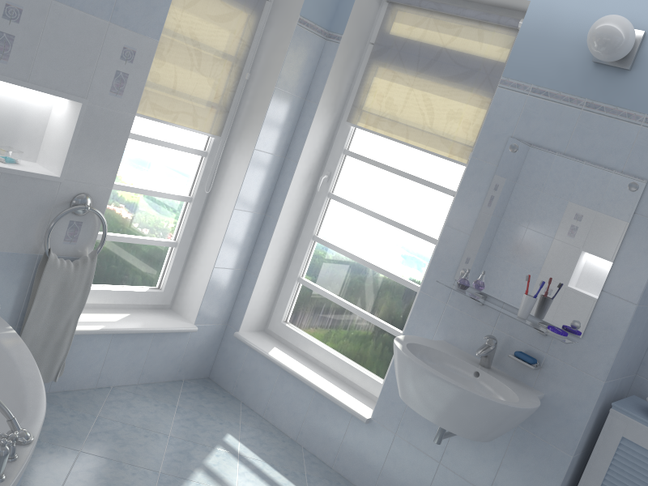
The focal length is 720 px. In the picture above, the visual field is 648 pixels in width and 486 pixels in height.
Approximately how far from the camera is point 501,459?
3062 millimetres

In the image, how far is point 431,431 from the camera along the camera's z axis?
129 inches

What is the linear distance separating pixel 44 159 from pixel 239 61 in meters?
1.13

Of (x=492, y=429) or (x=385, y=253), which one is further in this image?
(x=385, y=253)

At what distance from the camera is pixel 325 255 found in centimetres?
398

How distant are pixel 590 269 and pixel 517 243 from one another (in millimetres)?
330

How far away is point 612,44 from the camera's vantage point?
107 inches

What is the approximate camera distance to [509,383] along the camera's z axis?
2.95 metres

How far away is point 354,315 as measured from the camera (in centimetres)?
383

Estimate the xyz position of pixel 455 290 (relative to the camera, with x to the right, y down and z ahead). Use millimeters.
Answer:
(564, 203, 3069)

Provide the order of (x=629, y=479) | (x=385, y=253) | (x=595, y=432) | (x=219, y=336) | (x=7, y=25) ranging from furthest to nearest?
(x=219, y=336), (x=385, y=253), (x=595, y=432), (x=629, y=479), (x=7, y=25)

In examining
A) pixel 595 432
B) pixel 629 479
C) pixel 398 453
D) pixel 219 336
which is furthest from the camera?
pixel 219 336

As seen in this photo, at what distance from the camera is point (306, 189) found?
4.01 m

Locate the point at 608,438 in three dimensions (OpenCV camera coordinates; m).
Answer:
(1.15, 0.79, 2.90)

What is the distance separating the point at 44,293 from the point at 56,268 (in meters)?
0.12

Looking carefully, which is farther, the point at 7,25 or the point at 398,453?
the point at 398,453

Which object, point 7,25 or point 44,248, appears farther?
point 44,248

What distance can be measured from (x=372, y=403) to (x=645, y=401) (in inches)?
50.6

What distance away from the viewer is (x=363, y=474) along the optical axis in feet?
11.4

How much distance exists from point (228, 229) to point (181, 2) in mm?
1164

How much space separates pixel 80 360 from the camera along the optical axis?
3407mm

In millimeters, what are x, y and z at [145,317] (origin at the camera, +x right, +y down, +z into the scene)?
(-920, 386, 3732)

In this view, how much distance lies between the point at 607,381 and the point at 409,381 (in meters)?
0.80
